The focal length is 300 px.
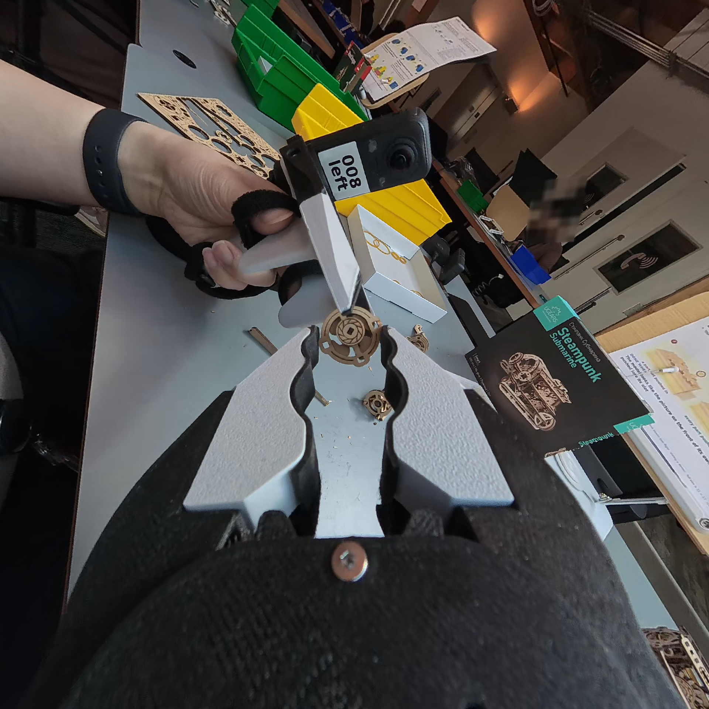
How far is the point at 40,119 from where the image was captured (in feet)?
0.642

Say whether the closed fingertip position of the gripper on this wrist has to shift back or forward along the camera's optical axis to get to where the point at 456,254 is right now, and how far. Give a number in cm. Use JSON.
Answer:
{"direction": "forward", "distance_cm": 57.8}

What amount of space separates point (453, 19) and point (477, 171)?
7.943 feet

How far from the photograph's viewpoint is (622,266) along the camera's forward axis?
3750 mm

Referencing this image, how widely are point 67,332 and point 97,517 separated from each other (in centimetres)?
22.1

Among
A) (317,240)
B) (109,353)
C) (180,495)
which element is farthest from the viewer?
(109,353)

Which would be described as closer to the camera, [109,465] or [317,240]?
[317,240]

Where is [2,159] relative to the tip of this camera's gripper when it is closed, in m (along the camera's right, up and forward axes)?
(-0.236, 0.119, 0.048)

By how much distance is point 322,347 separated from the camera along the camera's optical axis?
0.476ft

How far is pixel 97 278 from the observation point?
32.8cm

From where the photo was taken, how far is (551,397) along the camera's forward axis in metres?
0.430

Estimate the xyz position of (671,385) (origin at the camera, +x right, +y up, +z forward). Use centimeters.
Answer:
(45.6, -4.5, 42.7)

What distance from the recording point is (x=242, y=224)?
0.165 meters

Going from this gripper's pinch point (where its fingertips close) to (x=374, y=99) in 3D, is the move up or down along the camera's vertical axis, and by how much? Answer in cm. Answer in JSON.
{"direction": "up", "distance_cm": 83.7}

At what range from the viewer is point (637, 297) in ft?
11.948

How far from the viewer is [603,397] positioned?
386 millimetres

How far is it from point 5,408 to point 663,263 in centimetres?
518.7

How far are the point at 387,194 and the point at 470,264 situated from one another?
1782mm

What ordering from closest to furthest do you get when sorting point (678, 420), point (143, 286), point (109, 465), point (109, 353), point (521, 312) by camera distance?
1. point (109, 465)
2. point (109, 353)
3. point (143, 286)
4. point (678, 420)
5. point (521, 312)

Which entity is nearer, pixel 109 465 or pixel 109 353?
pixel 109 465

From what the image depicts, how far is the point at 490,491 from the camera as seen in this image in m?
0.065

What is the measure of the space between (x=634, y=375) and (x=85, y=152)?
0.672 meters

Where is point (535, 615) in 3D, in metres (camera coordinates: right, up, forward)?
(0.027, -0.039, 0.044)

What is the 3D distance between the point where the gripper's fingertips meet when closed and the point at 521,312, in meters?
4.933

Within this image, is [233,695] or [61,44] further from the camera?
[61,44]

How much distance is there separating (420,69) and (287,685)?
4.527ft

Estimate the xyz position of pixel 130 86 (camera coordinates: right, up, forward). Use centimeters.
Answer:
(-26.3, 31.4, 34.9)
